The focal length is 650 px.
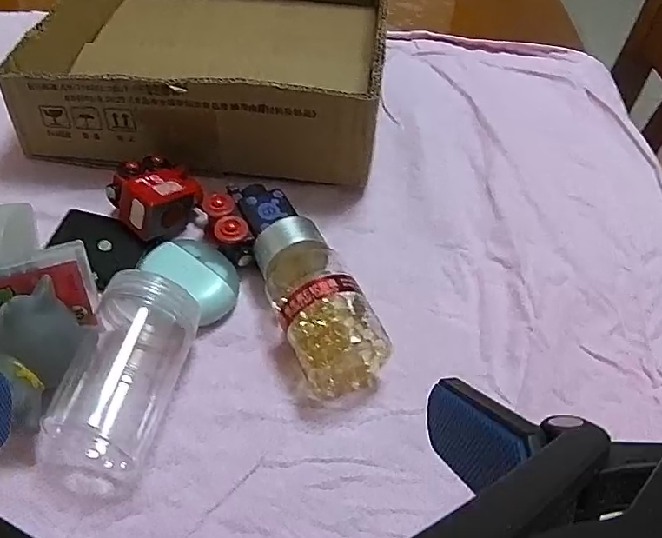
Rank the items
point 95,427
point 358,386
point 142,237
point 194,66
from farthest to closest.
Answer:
1. point 194,66
2. point 142,237
3. point 358,386
4. point 95,427

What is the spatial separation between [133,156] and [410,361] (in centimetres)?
23.0

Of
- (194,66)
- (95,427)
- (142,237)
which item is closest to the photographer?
(95,427)

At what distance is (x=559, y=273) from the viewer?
1.292ft

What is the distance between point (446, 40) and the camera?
0.56 m

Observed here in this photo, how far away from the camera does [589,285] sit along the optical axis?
0.39 m

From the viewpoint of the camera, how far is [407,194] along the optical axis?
1.420 feet

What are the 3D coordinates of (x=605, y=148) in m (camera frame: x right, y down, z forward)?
(0.223, -0.092, 0.479)

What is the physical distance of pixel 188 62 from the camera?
0.50 metres

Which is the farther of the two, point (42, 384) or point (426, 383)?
point (426, 383)

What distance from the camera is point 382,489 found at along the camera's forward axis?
304mm

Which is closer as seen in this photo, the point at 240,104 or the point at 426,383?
the point at 426,383

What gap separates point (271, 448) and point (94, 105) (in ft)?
0.80

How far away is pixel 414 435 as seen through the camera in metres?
0.32

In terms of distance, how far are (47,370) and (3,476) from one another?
0.06 m

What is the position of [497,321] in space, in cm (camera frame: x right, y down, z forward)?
(9.8, 3.1, 37.1)

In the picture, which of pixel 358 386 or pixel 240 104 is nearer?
pixel 358 386

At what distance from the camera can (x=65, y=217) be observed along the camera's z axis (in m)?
0.39

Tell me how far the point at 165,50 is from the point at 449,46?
0.25 m

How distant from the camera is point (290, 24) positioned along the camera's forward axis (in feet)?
1.78

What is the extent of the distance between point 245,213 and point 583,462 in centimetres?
31.1

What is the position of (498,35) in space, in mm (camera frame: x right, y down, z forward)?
(168, -221, 585)

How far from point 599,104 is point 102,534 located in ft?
1.60
